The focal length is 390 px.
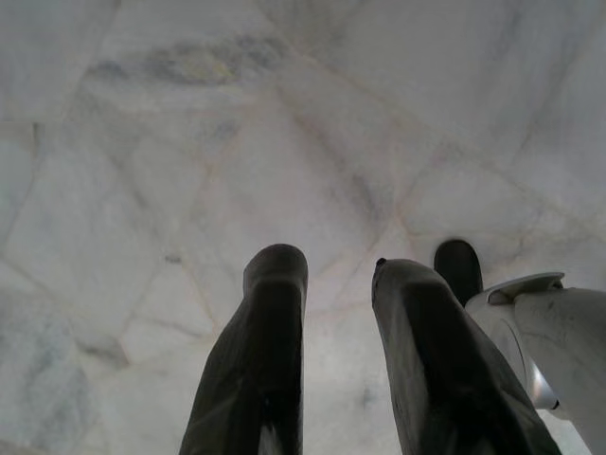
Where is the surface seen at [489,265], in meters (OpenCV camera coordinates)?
(0.291, 0.063, 0.618)

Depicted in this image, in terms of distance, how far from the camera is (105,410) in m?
0.744

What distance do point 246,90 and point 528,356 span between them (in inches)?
23.11

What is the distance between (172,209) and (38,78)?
1.319 ft

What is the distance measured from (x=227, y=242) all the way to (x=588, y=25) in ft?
2.201

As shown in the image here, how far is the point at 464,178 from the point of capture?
620mm

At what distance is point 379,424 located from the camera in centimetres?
65.7

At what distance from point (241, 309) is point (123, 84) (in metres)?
0.775

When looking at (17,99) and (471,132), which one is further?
(17,99)

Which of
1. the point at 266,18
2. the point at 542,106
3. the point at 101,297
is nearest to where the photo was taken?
the point at 542,106

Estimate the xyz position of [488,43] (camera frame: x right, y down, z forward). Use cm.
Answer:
(28.7, -29.2, 61.1)

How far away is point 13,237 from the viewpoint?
30.19 inches

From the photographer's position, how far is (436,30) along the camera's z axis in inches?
24.48

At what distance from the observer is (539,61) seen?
1.968 feet

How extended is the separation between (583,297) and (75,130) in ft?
2.727

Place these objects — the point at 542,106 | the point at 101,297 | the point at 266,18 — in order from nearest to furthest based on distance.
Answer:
the point at 542,106 < the point at 266,18 < the point at 101,297

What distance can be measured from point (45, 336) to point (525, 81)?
0.982 meters

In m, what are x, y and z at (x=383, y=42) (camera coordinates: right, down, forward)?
(0.124, -0.305, 0.636)

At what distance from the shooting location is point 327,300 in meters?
0.665

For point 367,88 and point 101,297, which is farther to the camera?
point 101,297

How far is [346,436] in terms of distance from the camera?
0.667 metres

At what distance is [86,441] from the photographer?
2.471ft

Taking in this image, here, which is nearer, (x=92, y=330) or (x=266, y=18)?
(x=266, y=18)
